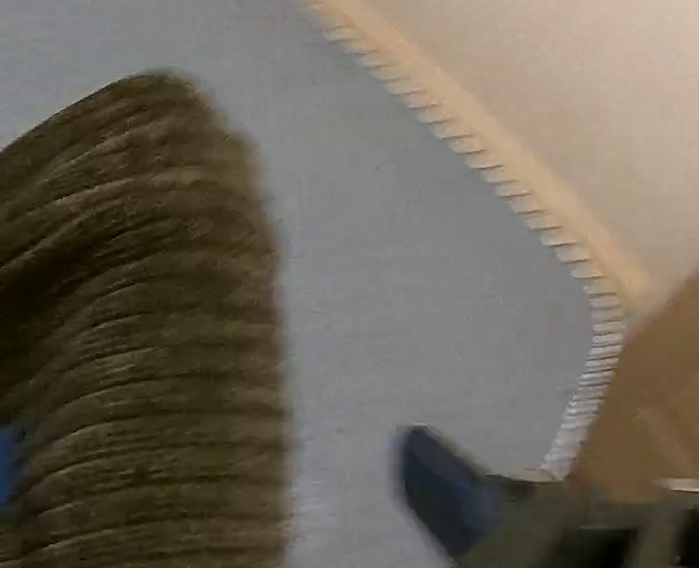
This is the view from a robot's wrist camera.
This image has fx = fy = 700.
ok so the spot at (317, 328) and the spot at (315, 49), which one is further away from the camera in this shot

The spot at (315, 49)

Calculate the distance from the spot at (694, 175) to the spot at (609, 448). [millimeters]

Around 588 mm

The spot at (684, 324) is how far from the camera (millimeters)?

Around 1284 mm

Is the spot at (309, 304) nearer the camera than the spot at (694, 175), or is it the reverse?

The spot at (309, 304)

Give me the range from the camera to the spot at (314, 267). [millimeters]

Around 577 mm

Please estimate how far the spot at (684, 324) lies from the spot at (309, 304). [millimeters]

Around 1030 mm

What's the range from the camera to the spot at (609, 448) (millimeters)?

Around 1414 mm

